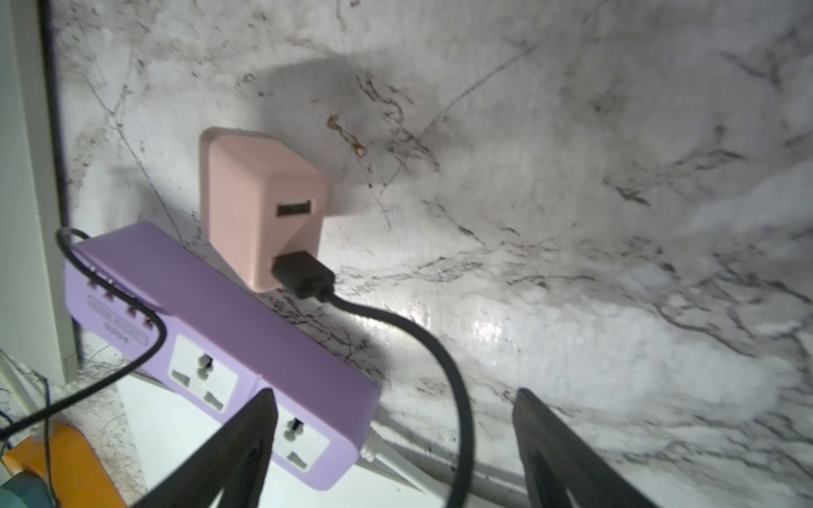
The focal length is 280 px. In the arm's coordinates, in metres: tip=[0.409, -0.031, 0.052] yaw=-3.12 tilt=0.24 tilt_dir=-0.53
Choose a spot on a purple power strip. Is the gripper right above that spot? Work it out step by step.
Purple power strip: at (207, 311)
Spot straight below the gripper: (416, 331)
Error right in the image ≈ -0.097 m
Error up in the image ≈ 0.007 m
Image right, in the arm's axes = (cos(yaw), sin(yaw)) = (cos(-3.12), sin(-3.12)) = (-1.000, -0.022)
Image up, in the arm's axes = (-sin(yaw), cos(yaw)) = (0.022, -1.000)
Move = error right × image right + error up × image up = -0.097 × (-1.000, -0.022) + 0.007 × (0.022, -1.000) = (0.097, -0.005) m
Target = tip + move = (0.409, -0.031) + (0.097, -0.005) = (0.506, -0.036) m
Distance to move = √(0.097² + (-0.005)²) = 0.097 m
Lined up (within 0.02 m)? 0.097 ≥ 0.02, so no
